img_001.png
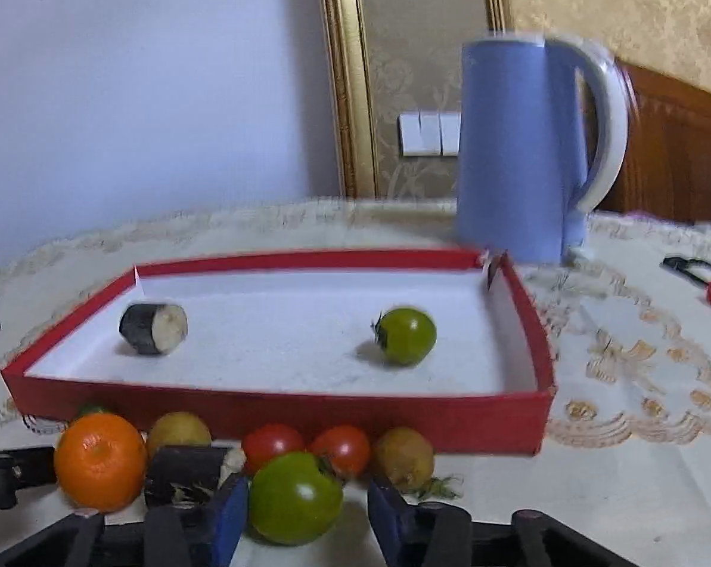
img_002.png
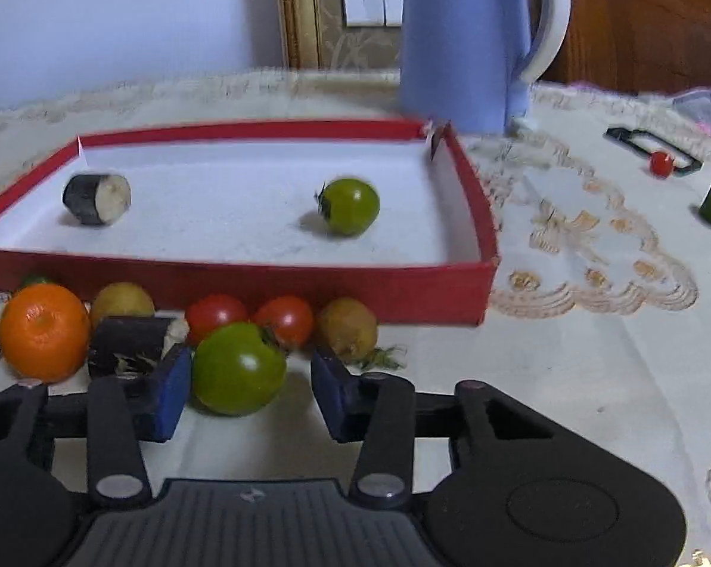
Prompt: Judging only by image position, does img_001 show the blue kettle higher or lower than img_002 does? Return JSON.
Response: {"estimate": "lower"}

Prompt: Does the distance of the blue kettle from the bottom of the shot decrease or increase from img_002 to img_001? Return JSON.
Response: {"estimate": "decrease"}

